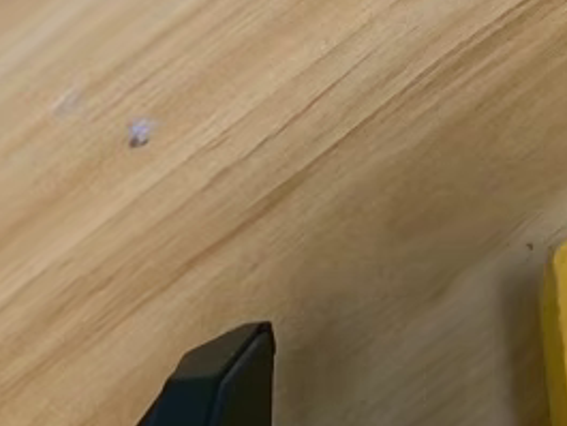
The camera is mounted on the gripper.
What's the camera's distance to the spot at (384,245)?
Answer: ~17.9 centimetres
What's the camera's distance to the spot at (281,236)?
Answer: ~18.5 centimetres
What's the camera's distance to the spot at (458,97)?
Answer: ~18.7 centimetres
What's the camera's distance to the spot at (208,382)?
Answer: ~10.0 centimetres
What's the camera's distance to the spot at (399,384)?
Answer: ~16.8 centimetres
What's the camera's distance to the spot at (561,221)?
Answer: ~17.1 centimetres
